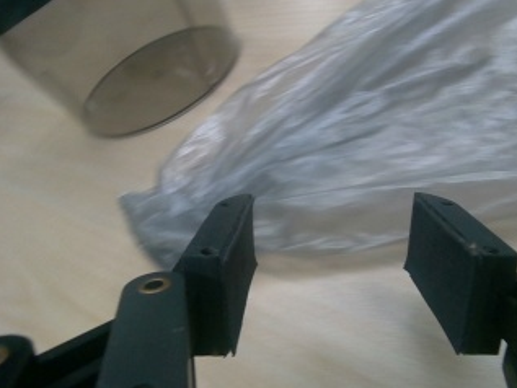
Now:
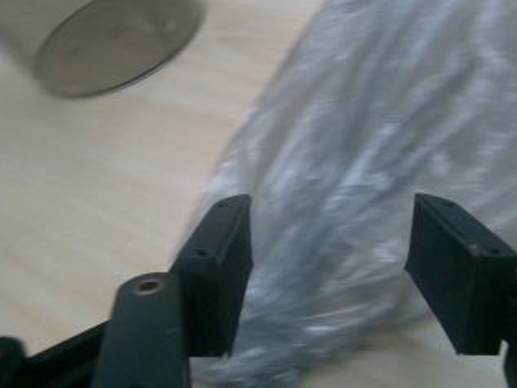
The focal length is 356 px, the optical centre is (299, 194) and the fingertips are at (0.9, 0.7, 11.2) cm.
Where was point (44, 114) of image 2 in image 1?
[90, 156]
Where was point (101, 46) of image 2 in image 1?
[143, 87]
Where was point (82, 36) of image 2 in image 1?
[127, 81]
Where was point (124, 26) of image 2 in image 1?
[166, 68]
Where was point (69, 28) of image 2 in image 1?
[115, 76]
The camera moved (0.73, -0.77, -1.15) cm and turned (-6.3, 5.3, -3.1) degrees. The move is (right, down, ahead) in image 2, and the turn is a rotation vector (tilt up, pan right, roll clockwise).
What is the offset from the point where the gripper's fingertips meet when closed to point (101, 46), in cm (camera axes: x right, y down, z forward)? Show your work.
Same point in image 1: (143, 87)
Lens distortion: small
With the camera's turn undone = (143, 87) rotated by (6.3, -5.3, 3.1) degrees = (102, 26)
Disparity in y = 26 - 46 = -20 px
Pixels from centre = 26 - 194 = -168 px
Depth = (focal length * move down - pixels from centre * move ahead) / disparity = (356 * (-0.77) - (-168) * (-1.15)) / (-20) = (-274.12 - 193.2) / (-20) = -467.32 / (-20) = 23.4 cm
Right of the camera = (x - centre x) * depth / focal length = (101 - 299) * 23.4 / 356 = -13.0 cm
Down from the camera = (y - centre y) * depth / focal length = (46 - 194) * 23.4 / 356 = -9.7 cm
From the fingertips = (right, down, depth) - fingertips = (-13.0, -9.7, 23.4) - (0.9, 0.7, 11.2) = (-13.9, -10.4, 12.2) cm
Between the fingers? no
